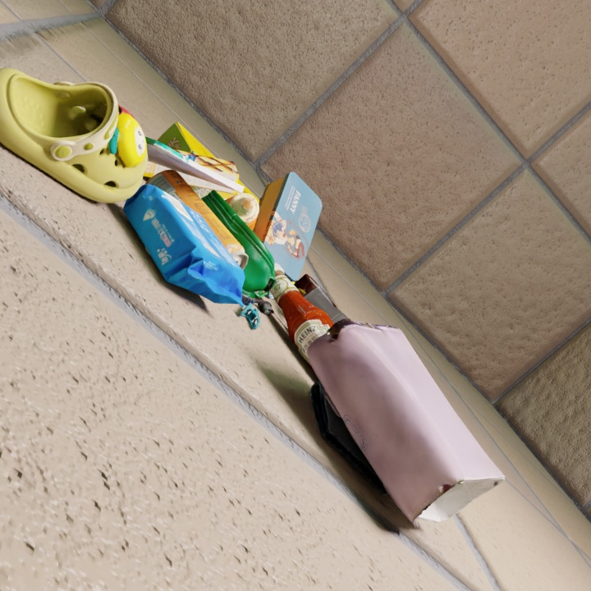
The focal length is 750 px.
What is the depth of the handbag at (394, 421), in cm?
75.4
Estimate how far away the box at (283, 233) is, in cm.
116.2
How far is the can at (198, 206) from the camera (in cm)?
87.7
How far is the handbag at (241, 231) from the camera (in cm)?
95.4
